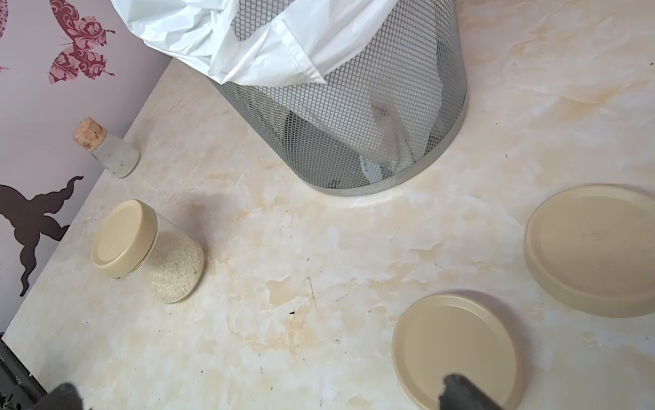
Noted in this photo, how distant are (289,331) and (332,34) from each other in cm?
25.5

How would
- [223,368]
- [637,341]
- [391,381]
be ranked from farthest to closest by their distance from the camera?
[223,368] > [391,381] > [637,341]

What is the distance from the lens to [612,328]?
27.7 cm

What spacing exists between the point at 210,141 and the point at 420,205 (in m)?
0.37

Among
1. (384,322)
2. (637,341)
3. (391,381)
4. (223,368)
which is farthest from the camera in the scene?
(223,368)

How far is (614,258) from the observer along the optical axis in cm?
28.1

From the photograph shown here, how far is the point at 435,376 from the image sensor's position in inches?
11.34

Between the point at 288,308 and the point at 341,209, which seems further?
the point at 341,209

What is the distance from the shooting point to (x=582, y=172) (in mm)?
332

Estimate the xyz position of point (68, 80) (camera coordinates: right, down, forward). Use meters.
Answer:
(-0.552, -0.247, 0.692)

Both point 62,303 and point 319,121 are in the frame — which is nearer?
point 319,121

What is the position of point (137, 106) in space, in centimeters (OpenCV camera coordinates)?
(-46.9, -22.7, 82.9)

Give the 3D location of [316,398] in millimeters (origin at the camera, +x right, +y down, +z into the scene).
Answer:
(-12, 153, 323)

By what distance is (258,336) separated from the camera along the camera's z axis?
1.228 ft

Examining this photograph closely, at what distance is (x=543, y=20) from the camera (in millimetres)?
425

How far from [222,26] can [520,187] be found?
0.897 ft

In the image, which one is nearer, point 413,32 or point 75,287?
point 413,32

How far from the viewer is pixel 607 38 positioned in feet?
1.26

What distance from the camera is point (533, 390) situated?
276 millimetres

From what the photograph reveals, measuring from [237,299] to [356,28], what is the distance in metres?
0.29

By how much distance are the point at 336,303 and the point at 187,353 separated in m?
0.18

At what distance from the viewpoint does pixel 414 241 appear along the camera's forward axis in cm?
35.9

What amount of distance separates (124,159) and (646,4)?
0.72 m
